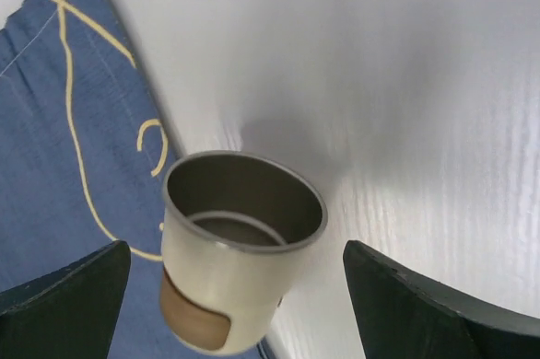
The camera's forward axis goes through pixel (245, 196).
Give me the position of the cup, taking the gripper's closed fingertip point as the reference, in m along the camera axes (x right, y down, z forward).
[0.003, -0.011, 0.024]
